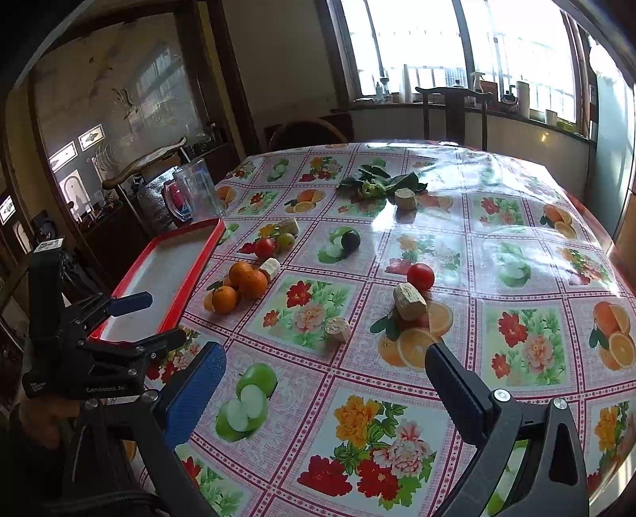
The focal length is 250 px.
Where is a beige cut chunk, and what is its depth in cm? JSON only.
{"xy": [409, 302], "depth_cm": 22.2}
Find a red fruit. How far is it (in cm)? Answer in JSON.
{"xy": [420, 275], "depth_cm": 24.6}
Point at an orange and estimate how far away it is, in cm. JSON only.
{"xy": [223, 297], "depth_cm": 28.4}
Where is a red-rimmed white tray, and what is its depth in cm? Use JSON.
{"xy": [171, 264], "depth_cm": 41.7}
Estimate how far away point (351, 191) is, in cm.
46.6
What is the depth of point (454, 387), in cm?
7.5
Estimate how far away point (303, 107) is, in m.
1.550
